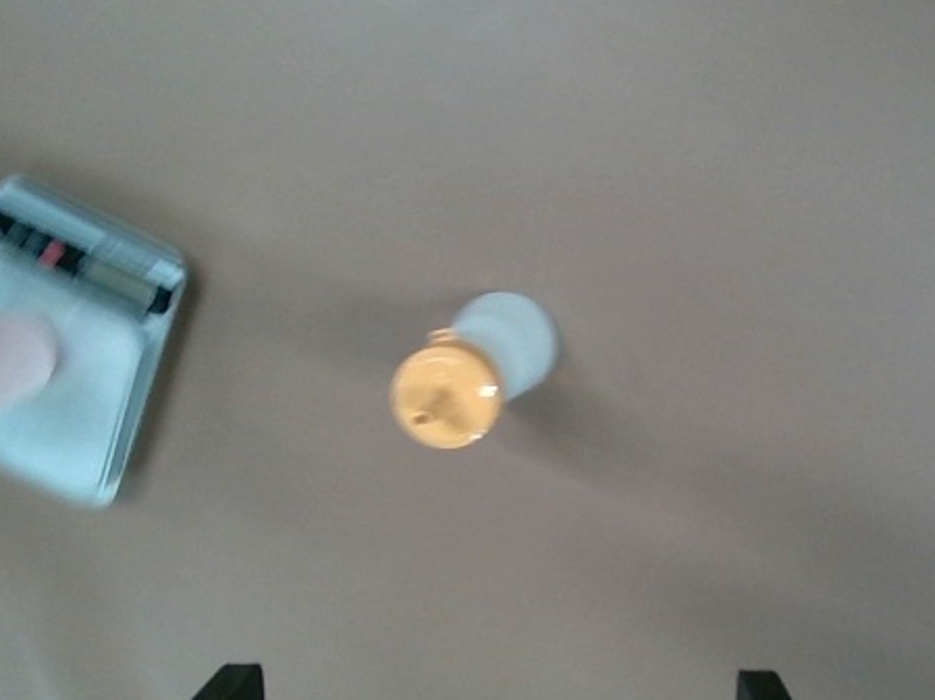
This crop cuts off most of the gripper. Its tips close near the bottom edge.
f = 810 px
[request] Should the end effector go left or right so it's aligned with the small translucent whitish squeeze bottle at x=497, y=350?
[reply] Left.
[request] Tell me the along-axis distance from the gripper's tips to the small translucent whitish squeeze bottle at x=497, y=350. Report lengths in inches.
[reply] 11.1 inches.
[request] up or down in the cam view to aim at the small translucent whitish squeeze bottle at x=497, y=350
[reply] Up.
